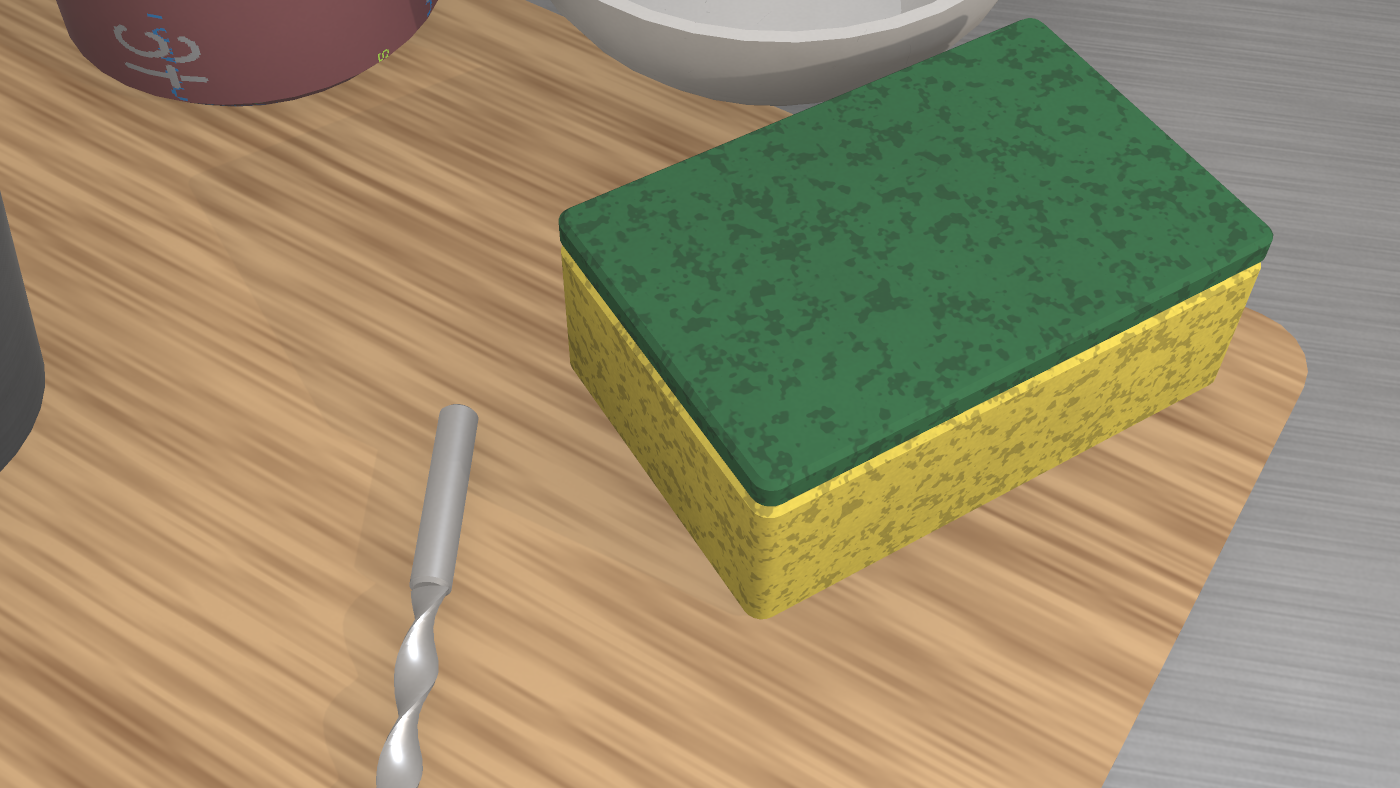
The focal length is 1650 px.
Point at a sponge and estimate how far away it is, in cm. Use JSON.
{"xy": [901, 305], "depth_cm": 25.5}
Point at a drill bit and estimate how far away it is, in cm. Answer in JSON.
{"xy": [429, 591], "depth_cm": 26.2}
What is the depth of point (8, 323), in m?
0.269
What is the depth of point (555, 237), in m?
0.317
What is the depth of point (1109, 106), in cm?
28.3
